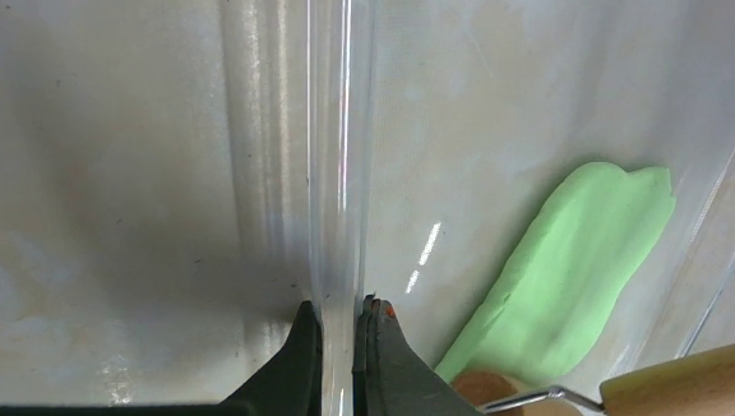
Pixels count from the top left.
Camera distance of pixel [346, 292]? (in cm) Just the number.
15.4
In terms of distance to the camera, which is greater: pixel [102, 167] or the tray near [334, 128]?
tray near [334, 128]
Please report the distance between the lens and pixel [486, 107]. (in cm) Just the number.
15.4
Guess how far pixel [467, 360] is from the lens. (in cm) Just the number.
19.6
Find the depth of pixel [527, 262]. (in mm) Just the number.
190
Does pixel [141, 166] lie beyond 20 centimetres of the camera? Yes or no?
no
